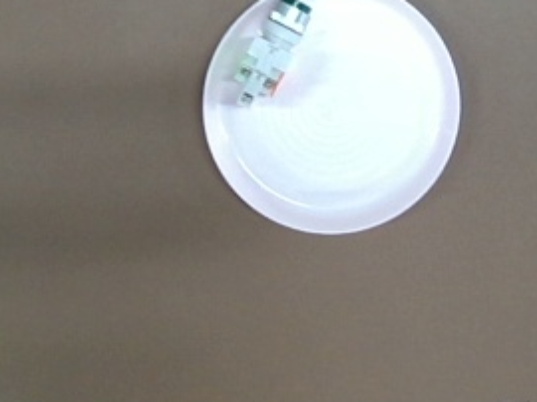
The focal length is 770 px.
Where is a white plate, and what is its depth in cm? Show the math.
Pixel: (337, 156)
Edge pixels: (203, 106), (458, 106)
Apparent span = 458 - 203 = 255 px
True span: about 18.3 cm
Depth = focal length * true span / apparent span = 770 * 18.3 / 255 = 55.3 cm
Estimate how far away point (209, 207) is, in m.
0.578
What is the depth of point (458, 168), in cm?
58.0
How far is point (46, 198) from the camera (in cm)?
57.3
